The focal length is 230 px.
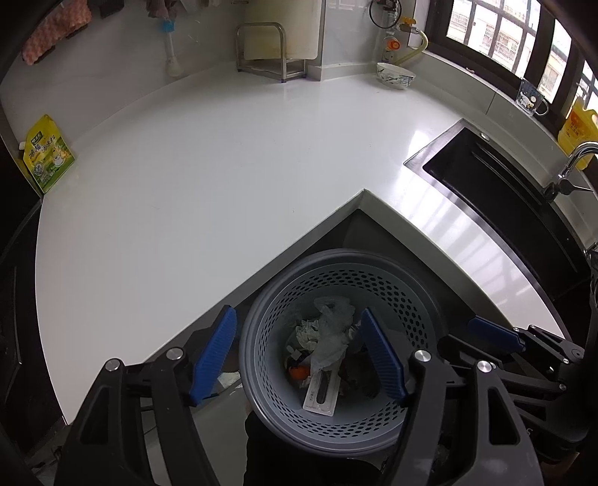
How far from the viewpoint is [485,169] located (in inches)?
12.88

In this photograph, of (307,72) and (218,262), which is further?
(307,72)

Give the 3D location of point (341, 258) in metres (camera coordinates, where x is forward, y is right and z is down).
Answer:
(0.293, 0.054, 0.009)

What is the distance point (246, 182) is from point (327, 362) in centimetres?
33.0

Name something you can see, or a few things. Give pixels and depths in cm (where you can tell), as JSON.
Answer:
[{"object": "flat white blister pack", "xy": [322, 392], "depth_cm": 34.3}, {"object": "crumpled clear plastic bag", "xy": [332, 336]}, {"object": "grey perforated bin", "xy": [395, 295], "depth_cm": 32.0}, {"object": "green pouch", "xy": [46, 155]}, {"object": "patterned bowl", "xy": [395, 75], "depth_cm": 44.0}, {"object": "white L-shaped counter", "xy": [209, 179], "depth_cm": 26.5}]

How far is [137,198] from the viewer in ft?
0.822

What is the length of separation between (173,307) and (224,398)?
84.1cm

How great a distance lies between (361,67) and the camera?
514 millimetres

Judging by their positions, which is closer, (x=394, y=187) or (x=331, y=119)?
(x=394, y=187)

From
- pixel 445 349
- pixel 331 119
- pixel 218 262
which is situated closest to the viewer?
pixel 445 349

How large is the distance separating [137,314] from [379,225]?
313 mm

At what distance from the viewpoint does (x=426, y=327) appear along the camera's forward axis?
27.4cm

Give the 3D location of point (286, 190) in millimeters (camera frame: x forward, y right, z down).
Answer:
(257, -15, -69)

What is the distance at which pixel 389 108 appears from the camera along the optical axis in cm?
40.2

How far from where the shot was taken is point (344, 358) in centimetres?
37.0

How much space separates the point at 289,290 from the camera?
0.300 metres

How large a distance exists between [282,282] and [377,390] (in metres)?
0.259

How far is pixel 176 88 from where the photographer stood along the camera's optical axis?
1.451ft
